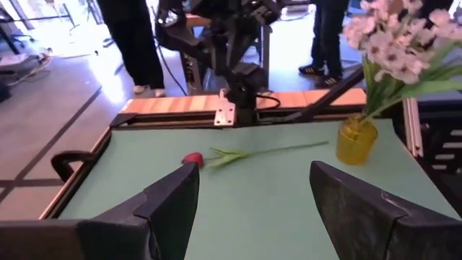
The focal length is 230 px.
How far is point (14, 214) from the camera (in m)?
1.462
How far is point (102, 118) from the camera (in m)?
2.245
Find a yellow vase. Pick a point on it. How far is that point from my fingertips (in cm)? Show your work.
Where the fingertips would meet: pixel (255, 173), depth: about 11.0 cm
Yellow vase: pixel (358, 133), depth: about 45.6 cm
Forward = object depth - fingertip depth = 45.6 - 11.0 = 34.6 cm
Right of the fingertips: about 23.5 cm
Down from the fingertips: about -1.6 cm
Distance = sqrt(forward^2 + right^2 + down^2) = sqrt(34.6^2 + 23.5^2 + (-1.6)^2) = 41.9 cm
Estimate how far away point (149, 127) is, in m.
0.641
